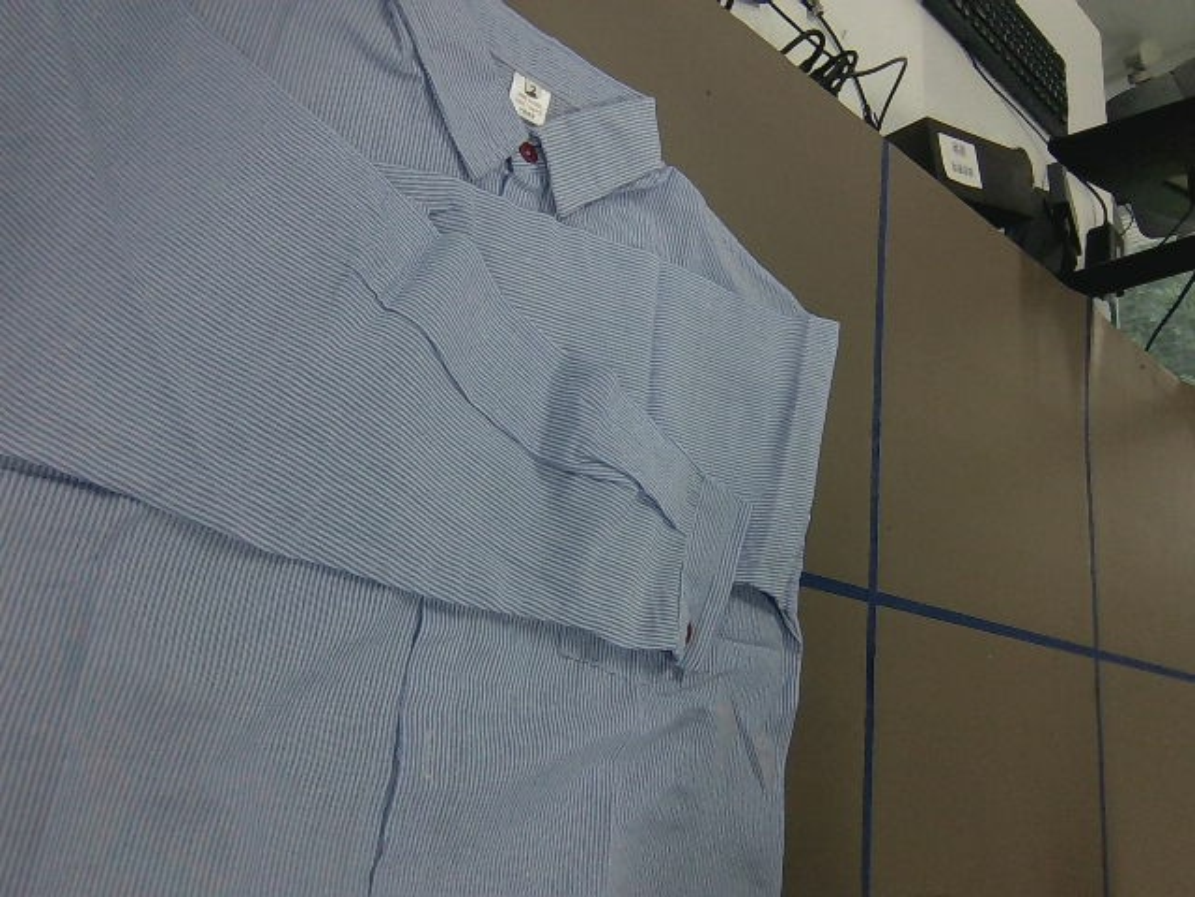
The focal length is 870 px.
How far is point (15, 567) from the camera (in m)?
0.26
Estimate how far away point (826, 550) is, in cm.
55.0
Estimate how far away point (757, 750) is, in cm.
47.1
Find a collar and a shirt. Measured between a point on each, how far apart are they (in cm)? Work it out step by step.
Collar: at (600, 144), depth ≈ 45.7 cm
Shirt: at (363, 561), depth ≈ 33.2 cm
Offset across the image ≈ 22.3 cm
Depth offset = 45.7 - 33.2 = 12.5 cm
Total distance = sqrt(offset across the image^2 + depth offset^2) = sqrt(22.3^2 + 12.5^2) = 25.6 cm
